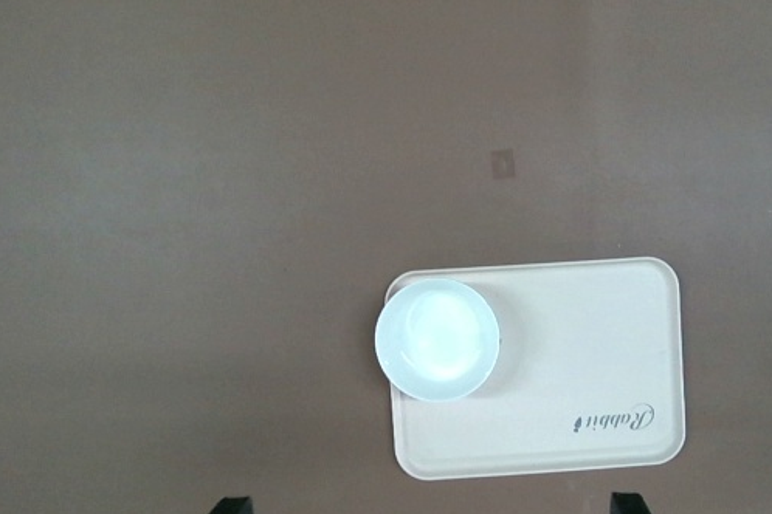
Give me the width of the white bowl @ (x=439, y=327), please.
11.9 cm

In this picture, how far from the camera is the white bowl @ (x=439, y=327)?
60.8 cm

